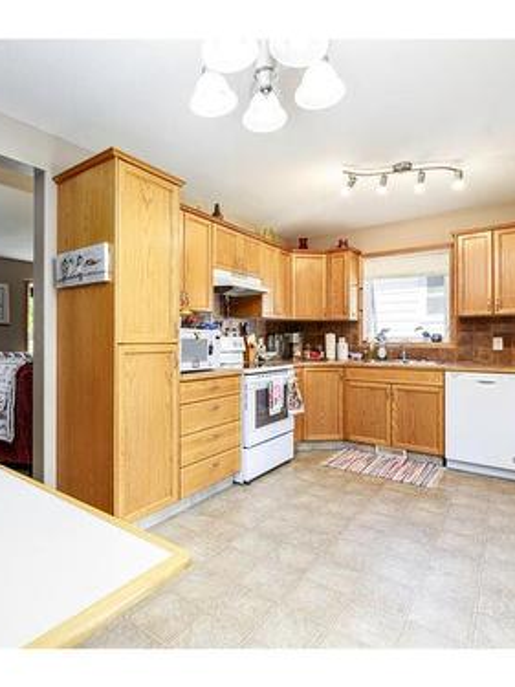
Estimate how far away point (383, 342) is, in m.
4.297
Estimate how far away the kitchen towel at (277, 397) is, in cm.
334.9
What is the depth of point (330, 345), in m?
4.473
